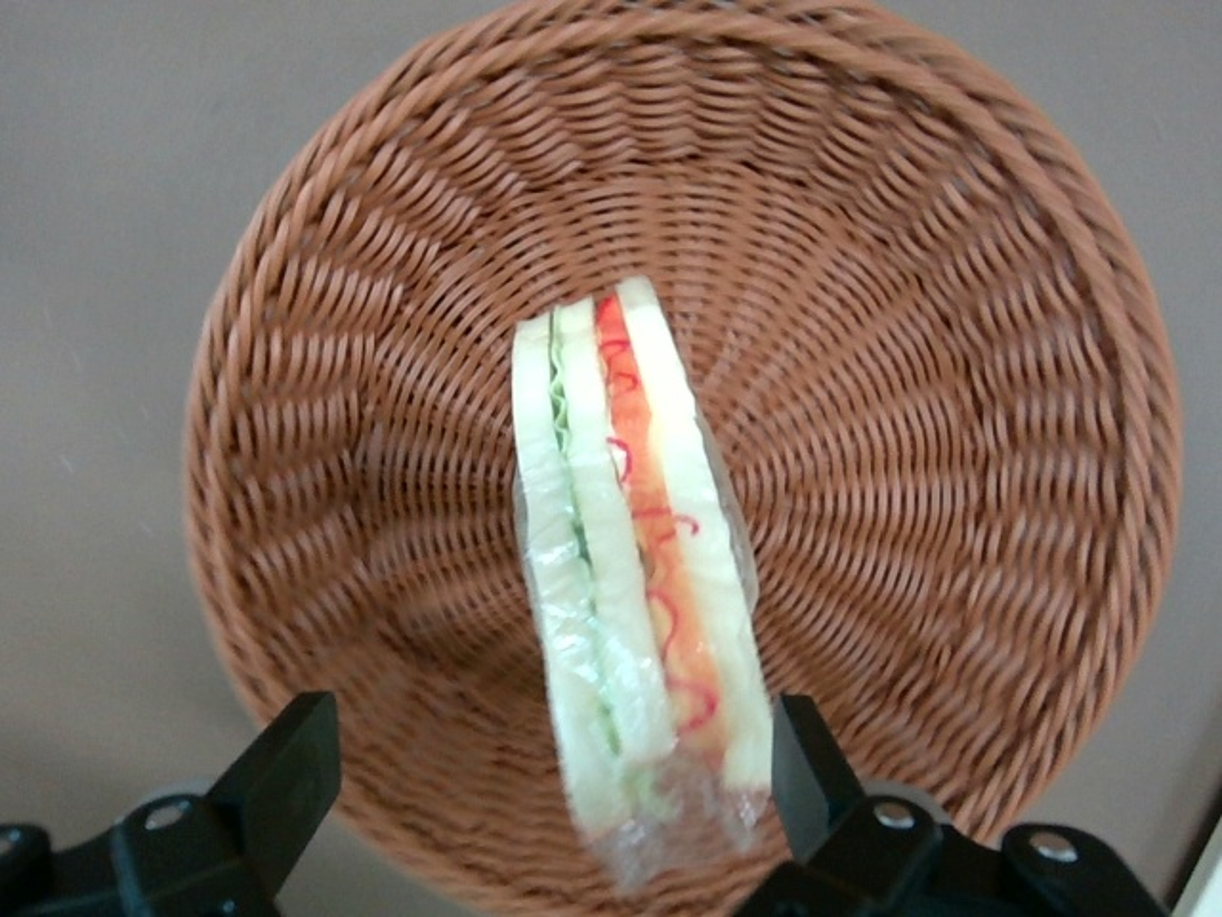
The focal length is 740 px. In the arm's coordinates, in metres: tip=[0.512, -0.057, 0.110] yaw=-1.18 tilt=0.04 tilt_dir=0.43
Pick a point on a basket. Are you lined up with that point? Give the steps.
Basket: at (902, 281)
Spot straight below the gripper: (561, 705)
Gap right in the image: about 0.110 m
Gap up in the image: about 0.102 m
Image right, in the arm's axes = (cos(yaw), sin(yaw)) = (cos(-1.18), sin(-1.18)) = (0.381, -0.925)
Image up, in the arm's axes = (-sin(yaw), cos(yaw)) = (0.925, 0.381)
Move = gap right * image right + gap up * image up = 0.110 * (0.381, -0.925) + 0.102 * (0.925, 0.381) = (0.136, -0.063) m
Goal = tip + move = (0.512, -0.057) + (0.136, -0.063) = (0.648, -0.120) m
Distance to move = sqrt(0.136^2 + (-0.063)^2) = 0.150 m
Lined up (within 0.02 m)? 0.150 >= 0.02, so no
